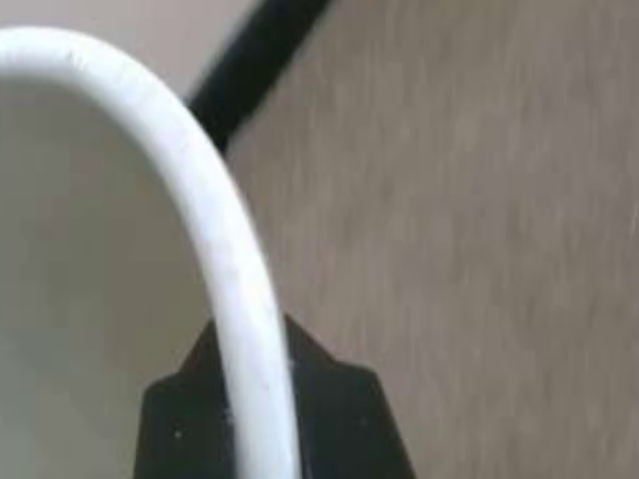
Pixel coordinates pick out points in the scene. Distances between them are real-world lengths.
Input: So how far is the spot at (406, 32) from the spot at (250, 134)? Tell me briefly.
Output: Around 13.5 centimetres, point to point.
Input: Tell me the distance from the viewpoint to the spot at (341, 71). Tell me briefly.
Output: Estimated at 55.4 centimetres.
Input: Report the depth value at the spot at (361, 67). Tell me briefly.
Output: The depth is 54.6 centimetres.
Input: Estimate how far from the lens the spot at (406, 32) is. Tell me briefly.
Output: Estimated at 54.2 centimetres.
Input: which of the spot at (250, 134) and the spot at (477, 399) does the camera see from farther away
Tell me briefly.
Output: The spot at (250, 134) is farther.
